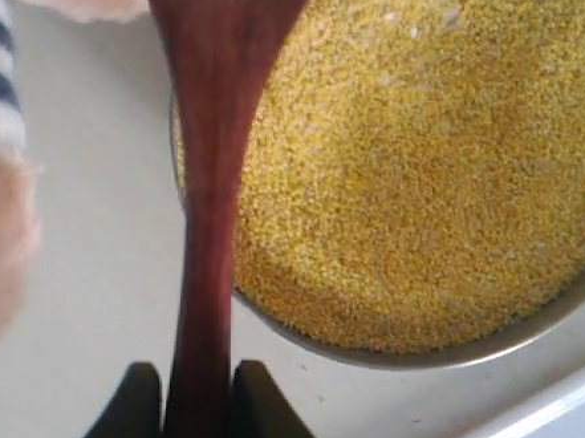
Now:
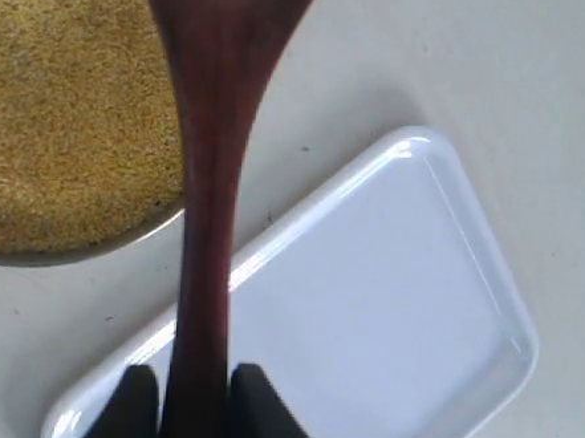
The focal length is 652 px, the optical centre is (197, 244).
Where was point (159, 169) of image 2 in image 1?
[521, 277]
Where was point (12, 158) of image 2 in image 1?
[363, 252]
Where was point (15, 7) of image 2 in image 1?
[385, 102]
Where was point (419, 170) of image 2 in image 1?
out of view
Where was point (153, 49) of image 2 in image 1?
[530, 146]
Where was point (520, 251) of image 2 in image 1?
out of view
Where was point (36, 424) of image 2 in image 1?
out of view
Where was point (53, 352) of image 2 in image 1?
out of view
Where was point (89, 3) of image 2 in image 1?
[461, 97]
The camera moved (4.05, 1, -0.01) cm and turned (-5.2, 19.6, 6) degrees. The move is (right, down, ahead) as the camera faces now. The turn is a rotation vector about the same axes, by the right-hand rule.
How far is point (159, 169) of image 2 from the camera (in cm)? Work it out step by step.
In image 1: (521, 277)
Lens distortion: small
With the camera's turn undone = (521, 277) rotated by (5.2, -19.6, -6) degrees = (274, 197)
Parallax in x = 274 - 159 = 115 px
Pixels from centre = 274 - 197 = 77 px
Depth = (focal length * move right - pixels from centre * move ahead) / parallax = (652 * 4.05 - 77 * (-0.01)) / 115 = (2640.6 - (-0.77)) / 115 = 2641.37 / 115 = 23.0 cm
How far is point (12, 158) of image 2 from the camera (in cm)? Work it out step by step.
In image 1: (363, 252)
Lens distortion: small
With the camera's turn undone = (363, 252) rotated by (5.2, -19.6, -6) degrees = (134, 187)
Parallax in x = 134 - 12 = 122 px
Pixels from centre = 134 - 197 = -63 px
Depth = (focal length * move right - pixels from centre * move ahead) / parallax = (652 * 4.05 - (-63) * (-0.01)) / 122 = (2640.6 - 0.63) / 122 = 2639.97 / 122 = 21.6 cm
